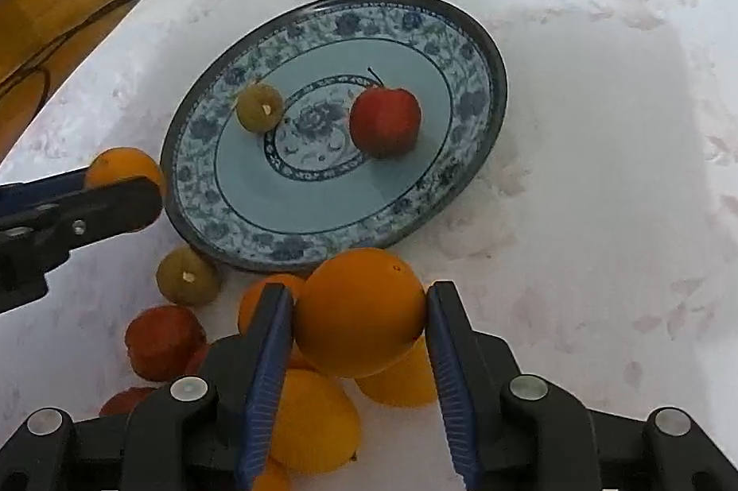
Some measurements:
- How distant is the blue-patterned plate at (288,198) from the red apple at (385,119)? Give it in cm.
= 5.9
- From this photo, how wide is the red apple at (385,119)? Give it in cm.
= 2.9
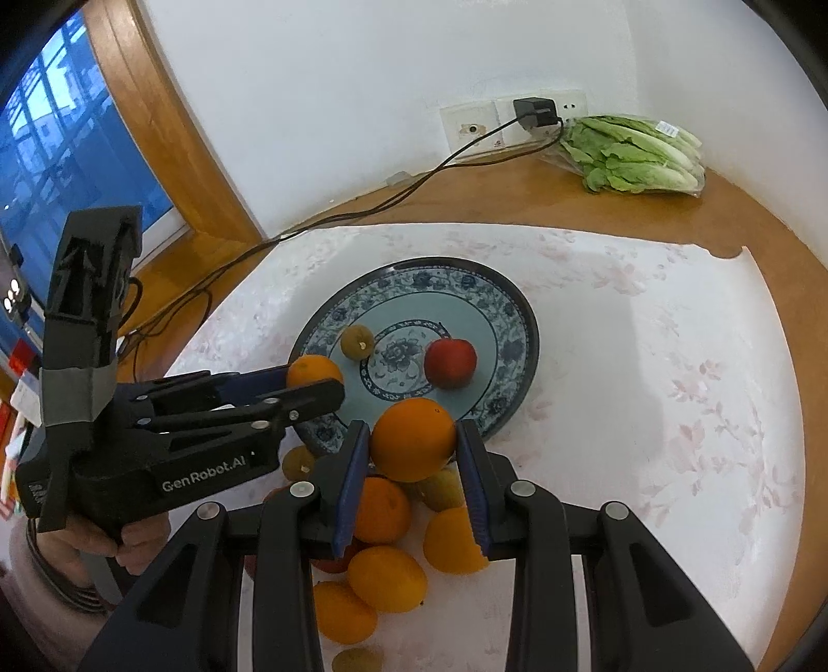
- How distant is the small brownish-green round fruit at (357,339) from the blue-patterned plate at (415,302)? Give it in cm.
= 6.0
- From this photo, how wide is the small brownish-green round fruit at (357,339)? Give it in cm.
= 2.3
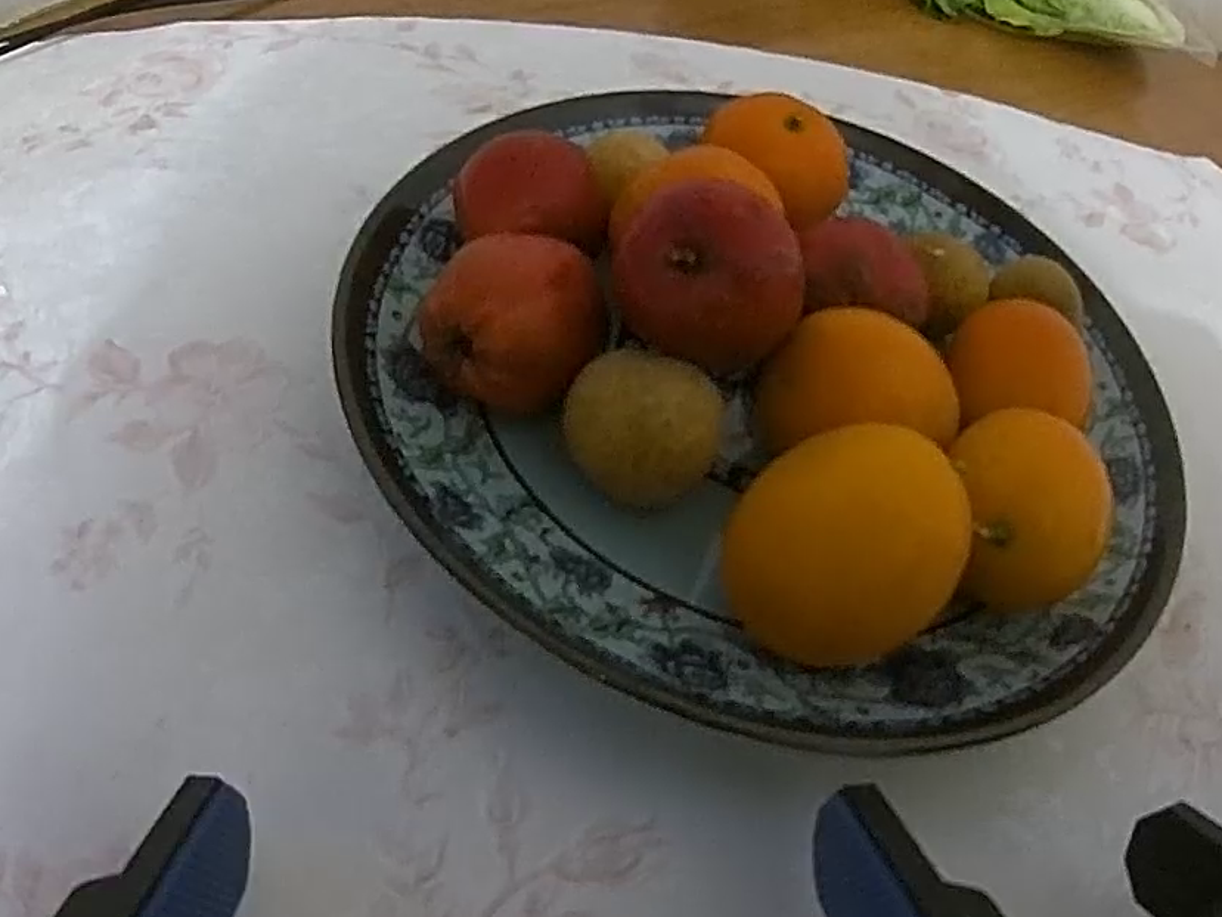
- How distant is the blue-patterned plate at (617,592) from the orange at (846,539)? Give it in cm.
= 3.9
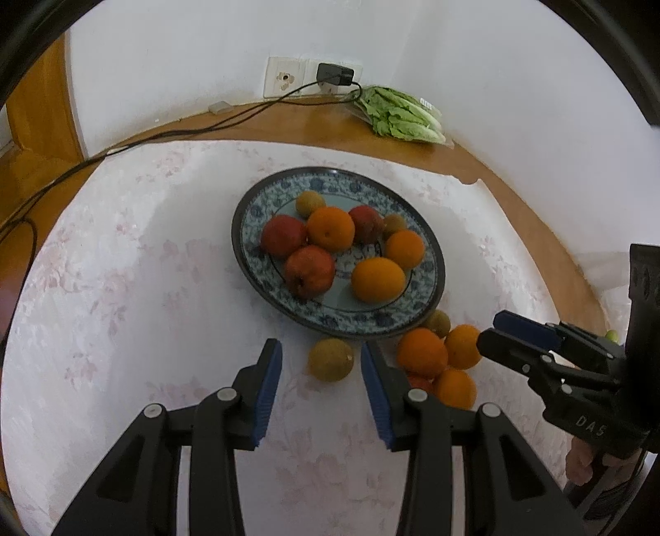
- How distant is the brownish-green fruit at (331,361) from the blue-patterned ceramic plate at (335,313)? Give it in cm.
= 4.0
